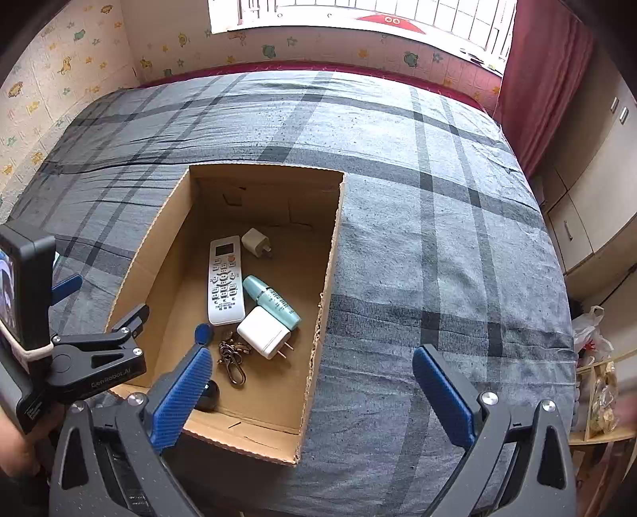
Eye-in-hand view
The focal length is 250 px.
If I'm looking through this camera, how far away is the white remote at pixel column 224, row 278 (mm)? ~305 mm
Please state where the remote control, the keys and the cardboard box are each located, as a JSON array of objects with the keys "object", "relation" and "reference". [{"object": "remote control", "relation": "in", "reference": "cardboard box"}, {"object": "keys", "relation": "in", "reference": "cardboard box"}, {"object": "cardboard box", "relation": "on", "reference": "bed"}]
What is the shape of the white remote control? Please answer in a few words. A long, slim rectangle
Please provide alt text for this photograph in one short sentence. An open cardboard box of small household items rests on a bed with a grey plaid cover, with black and blue grippers in the foreground.
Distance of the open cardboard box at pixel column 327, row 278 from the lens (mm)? ~205 mm
